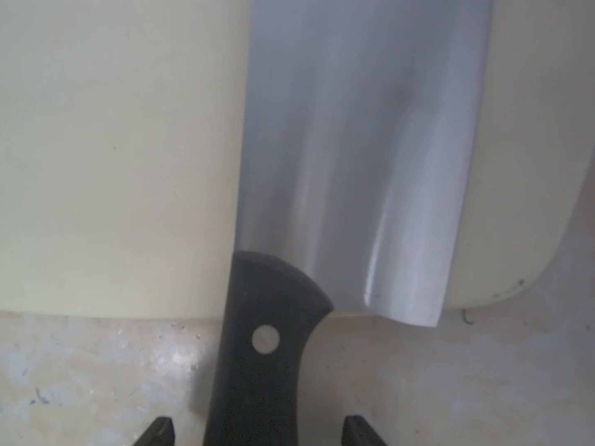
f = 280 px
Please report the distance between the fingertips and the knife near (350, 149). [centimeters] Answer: About 8.6 cm from the knife near (350, 149).
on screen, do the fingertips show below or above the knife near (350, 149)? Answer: In the frame, the fingertips are below the knife near (350, 149).
